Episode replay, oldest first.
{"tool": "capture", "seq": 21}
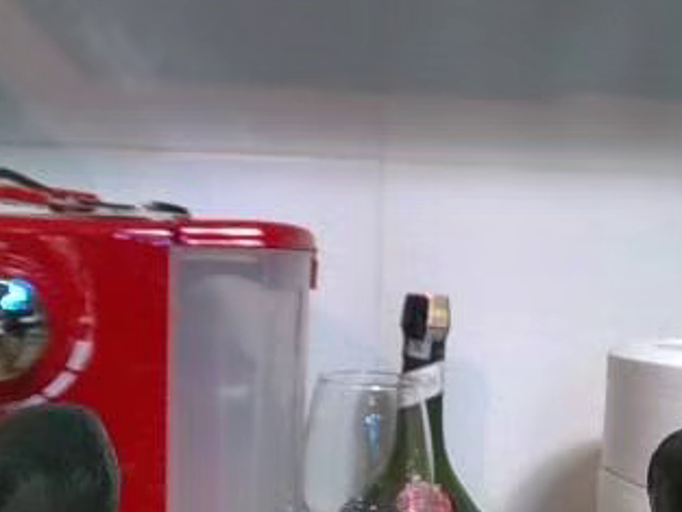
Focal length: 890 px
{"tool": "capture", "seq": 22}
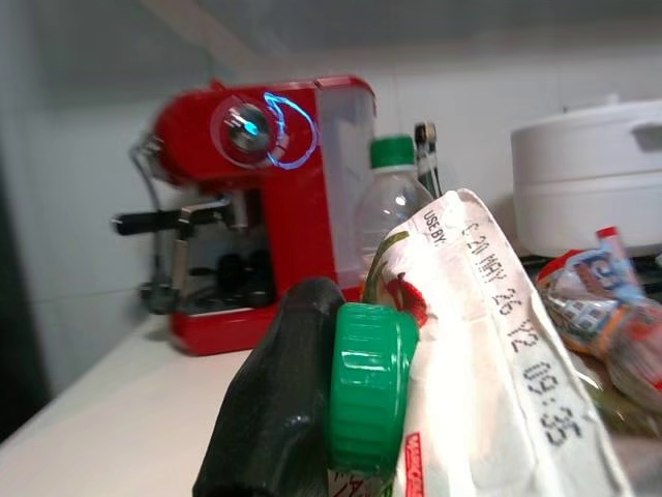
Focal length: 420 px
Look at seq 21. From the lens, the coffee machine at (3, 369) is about 356 millimeters away.
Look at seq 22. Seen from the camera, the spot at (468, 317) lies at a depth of 67 millimeters.
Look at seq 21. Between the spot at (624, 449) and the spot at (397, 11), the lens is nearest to the spot at (624, 449).
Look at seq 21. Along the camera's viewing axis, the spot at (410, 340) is 557 millimeters out.
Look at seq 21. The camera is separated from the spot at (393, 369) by 641 millimeters.
